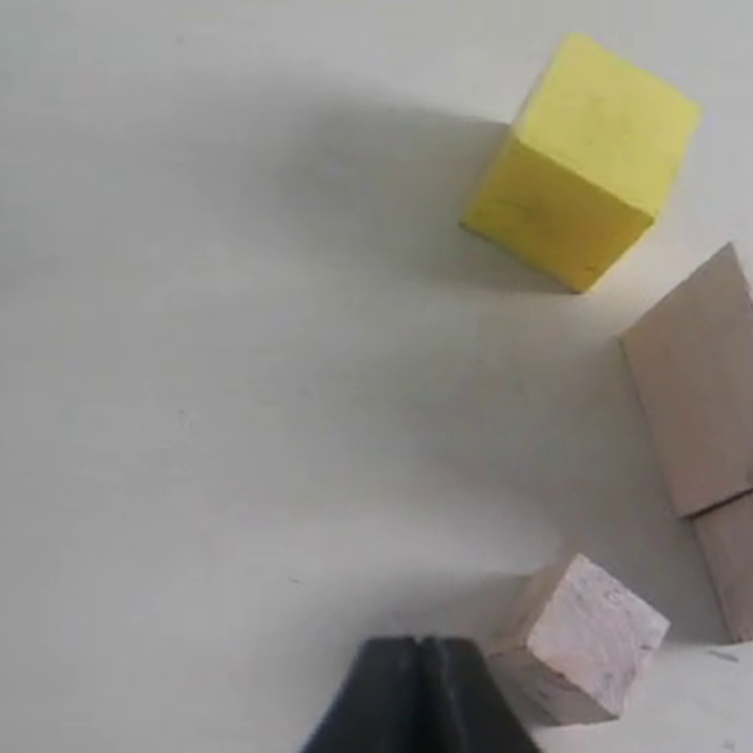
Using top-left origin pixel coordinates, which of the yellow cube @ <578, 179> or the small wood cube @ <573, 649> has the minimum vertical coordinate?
the yellow cube
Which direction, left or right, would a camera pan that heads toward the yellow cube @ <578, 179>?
right
